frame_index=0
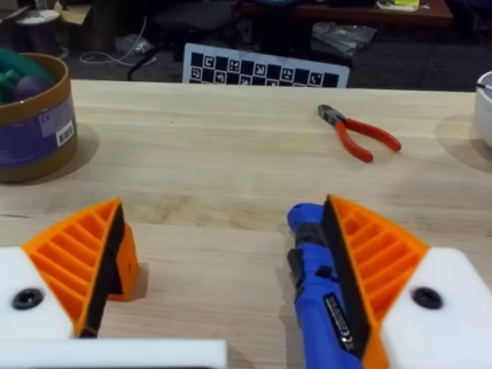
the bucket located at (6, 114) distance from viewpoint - 38.3 cm
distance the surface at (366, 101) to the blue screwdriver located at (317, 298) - 40.0 cm
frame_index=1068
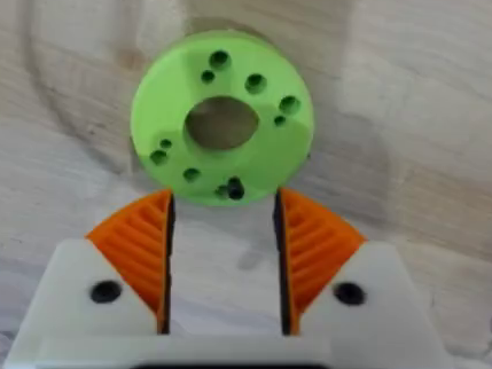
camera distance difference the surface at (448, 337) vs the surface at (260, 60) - 13.6 cm
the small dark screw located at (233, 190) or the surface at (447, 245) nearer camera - the small dark screw located at (233, 190)
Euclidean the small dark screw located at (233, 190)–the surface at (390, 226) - 10.8 cm
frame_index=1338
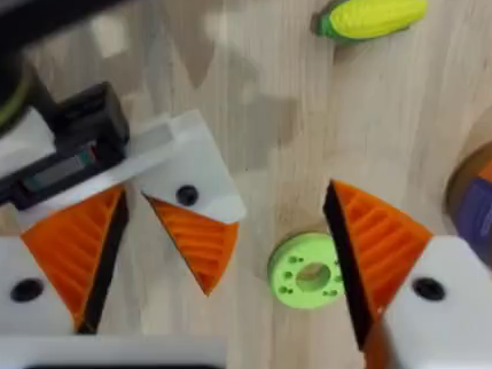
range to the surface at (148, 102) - 35.0 cm
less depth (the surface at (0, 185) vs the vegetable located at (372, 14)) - the surface at (0, 185)
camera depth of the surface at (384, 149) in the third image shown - 41.7 cm
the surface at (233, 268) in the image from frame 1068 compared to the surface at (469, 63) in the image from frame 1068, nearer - the surface at (469, 63) in the image from frame 1068
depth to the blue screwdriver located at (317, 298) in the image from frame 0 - 29.7 cm
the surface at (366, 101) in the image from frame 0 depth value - 62.1 cm
